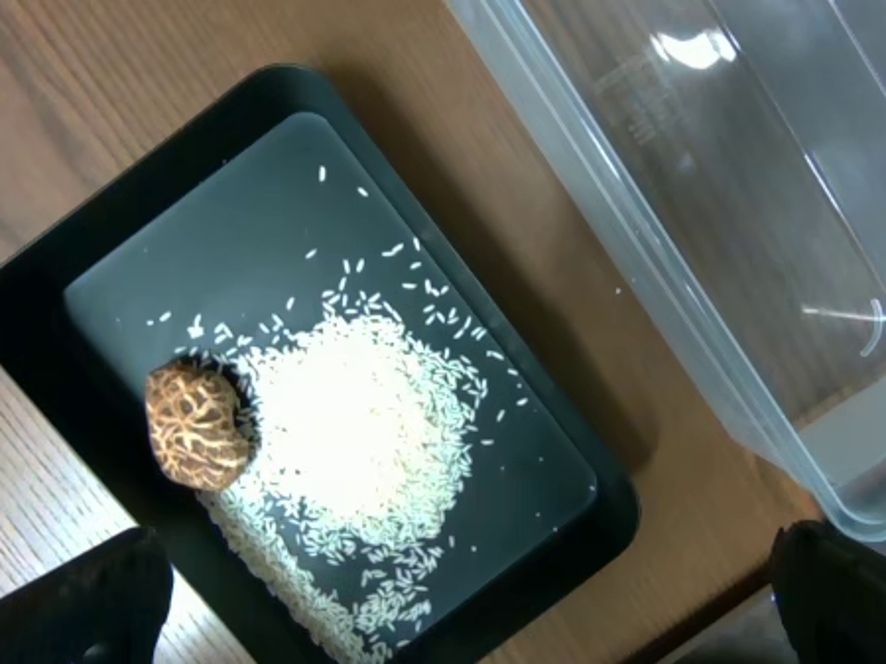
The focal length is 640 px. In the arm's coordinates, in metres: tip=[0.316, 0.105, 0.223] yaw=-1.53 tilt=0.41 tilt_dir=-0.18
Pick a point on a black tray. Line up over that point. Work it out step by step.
Black tray: pixel (186, 243)
Going straight down, the gripper lands at: (428, 373)
Error right in the image: about -0.119 m
Error up in the image: about 0.064 m
Image right, in the arm's axes = (cos(yaw), sin(yaw)) = (cos(-1.53), sin(-1.53)) = (0.041, -0.999)
Image up, in the arm's axes = (-sin(yaw), cos(yaw)) = (0.999, 0.041)
Move = error right * image right + error up * image up = -0.119 * (0.041, -0.999) + 0.064 * (0.999, 0.041) = (0.059, 0.122) m
Goal = tip + move = (0.316, 0.105) + (0.059, 0.122) = (0.375, 0.227) m
Distance to move = sqrt(0.059^2 + 0.122^2) = 0.136 m
Lined up to begin with (within 0.02 m)? 0.136 >= 0.02, so no
